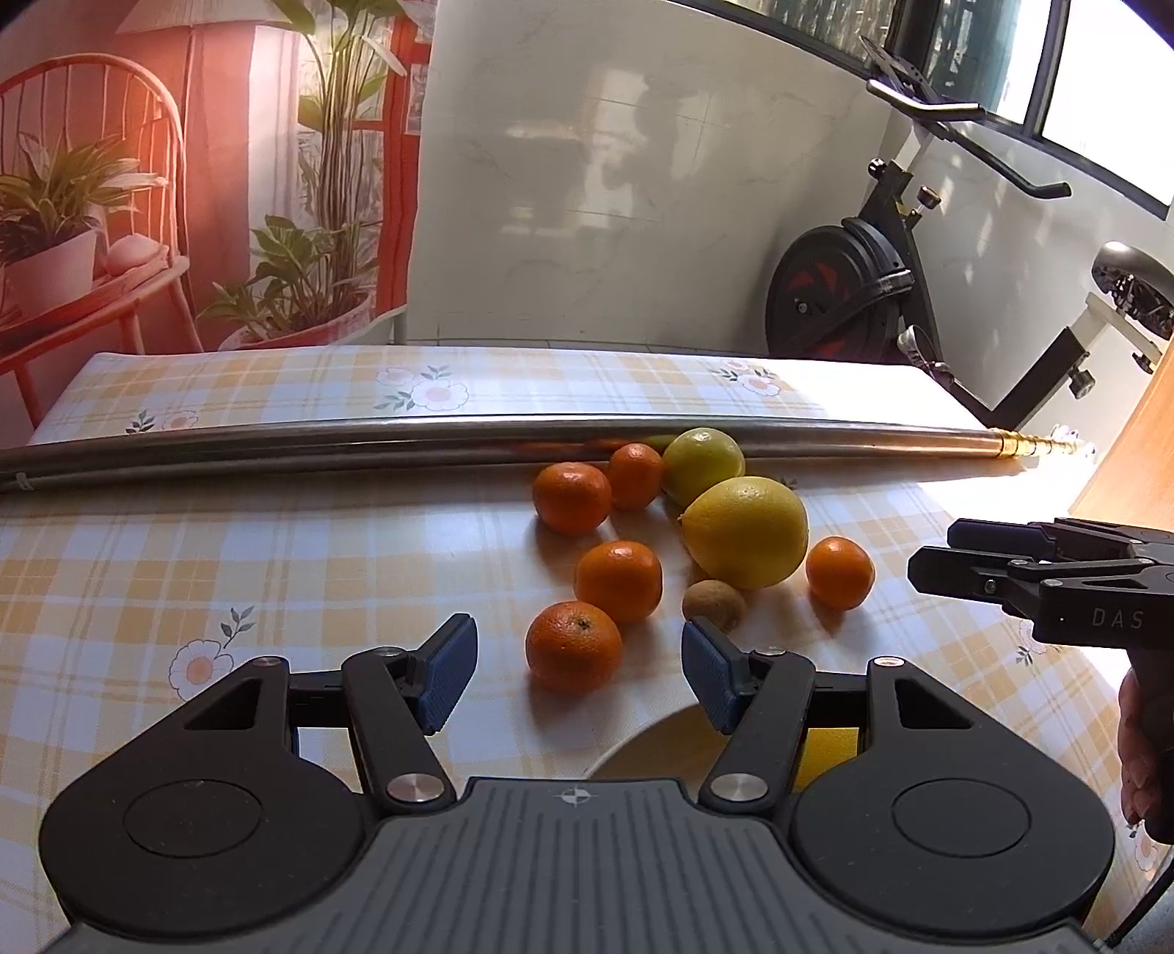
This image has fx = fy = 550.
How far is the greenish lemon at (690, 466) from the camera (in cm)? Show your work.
Actual size ~ 4.7 cm
Edge pixels: (661, 484), (734, 441)
Size in the image = sqrt((734 - 661)**2 + (484 - 441)**2) = 85 px
Distance = focal length * actual size / size in the image = 550 * 4.7 / 85 = 30.4 cm
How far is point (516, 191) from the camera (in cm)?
115.8
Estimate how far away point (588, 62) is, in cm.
96.8
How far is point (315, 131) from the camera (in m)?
0.66
